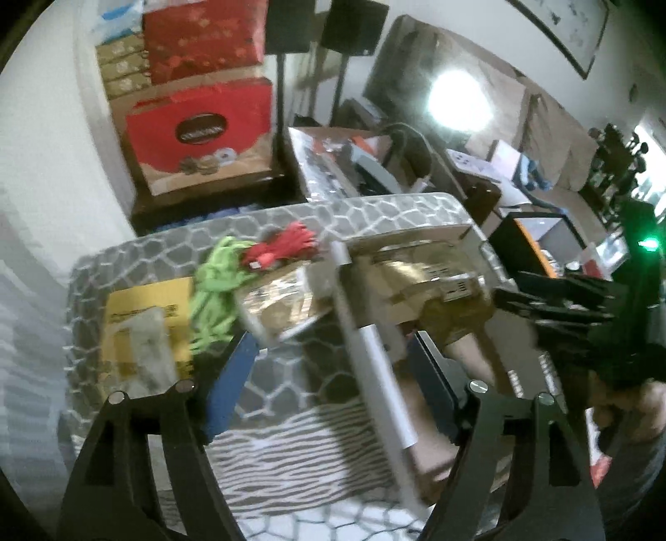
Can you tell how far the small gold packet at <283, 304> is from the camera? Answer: It's 205 mm away.
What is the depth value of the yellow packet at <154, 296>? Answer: The depth is 203 mm.
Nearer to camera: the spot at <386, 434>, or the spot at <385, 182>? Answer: The spot at <386, 434> is nearer.
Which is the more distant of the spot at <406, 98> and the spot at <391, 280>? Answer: The more distant is the spot at <406, 98>.
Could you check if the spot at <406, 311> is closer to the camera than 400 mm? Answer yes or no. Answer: yes
